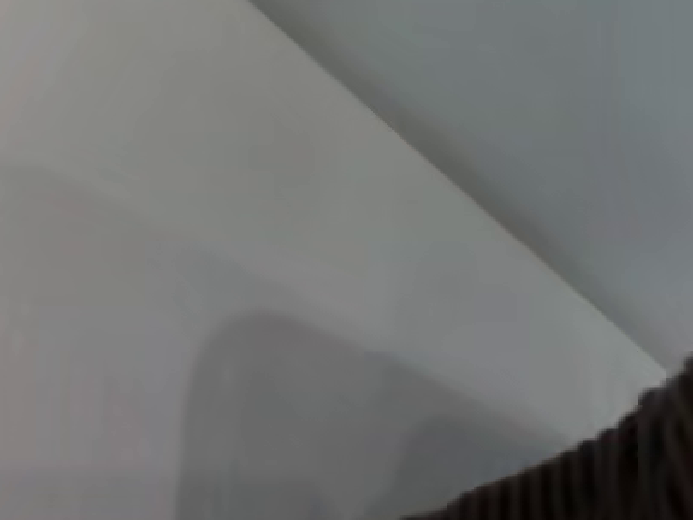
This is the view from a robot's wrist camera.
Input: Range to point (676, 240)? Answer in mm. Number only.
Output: 467
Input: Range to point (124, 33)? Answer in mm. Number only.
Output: 299
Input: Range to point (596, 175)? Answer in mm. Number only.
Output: 437
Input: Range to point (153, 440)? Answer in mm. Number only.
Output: 249
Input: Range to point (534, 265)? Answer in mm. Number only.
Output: 457
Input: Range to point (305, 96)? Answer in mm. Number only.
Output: 361
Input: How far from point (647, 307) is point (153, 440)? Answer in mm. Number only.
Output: 321
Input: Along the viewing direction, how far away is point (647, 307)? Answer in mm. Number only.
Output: 506
